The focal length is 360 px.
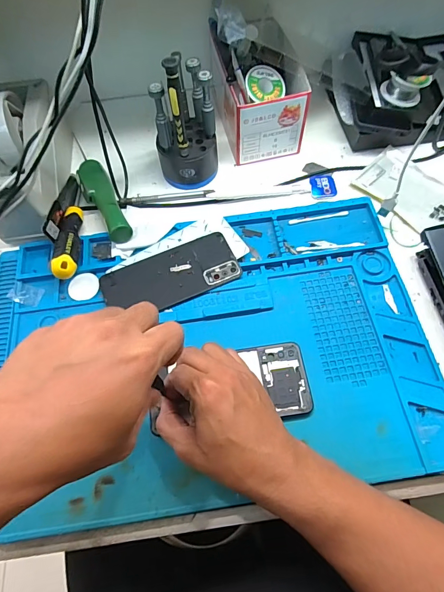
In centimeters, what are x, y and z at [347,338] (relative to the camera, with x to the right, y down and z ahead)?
(13.8, 4.6, 39.7)

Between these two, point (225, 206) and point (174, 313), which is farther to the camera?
point (225, 206)

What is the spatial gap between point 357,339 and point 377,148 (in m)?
0.297

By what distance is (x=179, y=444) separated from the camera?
0.998 feet

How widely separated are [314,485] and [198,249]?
0.914 ft

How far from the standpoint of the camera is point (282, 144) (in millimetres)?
504

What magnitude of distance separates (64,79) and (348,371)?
398mm

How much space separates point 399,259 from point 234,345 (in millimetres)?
229

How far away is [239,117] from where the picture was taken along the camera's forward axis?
449 millimetres

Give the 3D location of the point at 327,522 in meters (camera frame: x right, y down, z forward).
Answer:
(0.079, 0.169, 0.270)

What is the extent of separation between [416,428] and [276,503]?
167mm

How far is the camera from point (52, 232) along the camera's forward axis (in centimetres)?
43.5

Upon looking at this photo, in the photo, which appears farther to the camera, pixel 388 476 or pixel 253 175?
pixel 253 175

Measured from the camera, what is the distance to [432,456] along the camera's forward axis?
340mm

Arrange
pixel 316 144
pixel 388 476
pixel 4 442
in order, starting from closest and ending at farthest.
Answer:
pixel 4 442, pixel 388 476, pixel 316 144

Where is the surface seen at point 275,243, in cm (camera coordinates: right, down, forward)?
(6.6, -6.6, 45.1)

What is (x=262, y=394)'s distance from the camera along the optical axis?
12.28 inches

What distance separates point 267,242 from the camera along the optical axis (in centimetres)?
45.4

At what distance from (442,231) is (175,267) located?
30.6cm

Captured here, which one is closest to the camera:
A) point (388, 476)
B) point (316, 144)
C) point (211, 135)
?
point (388, 476)

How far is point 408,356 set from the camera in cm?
38.3

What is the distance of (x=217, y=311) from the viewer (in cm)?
40.8

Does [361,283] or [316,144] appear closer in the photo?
[361,283]
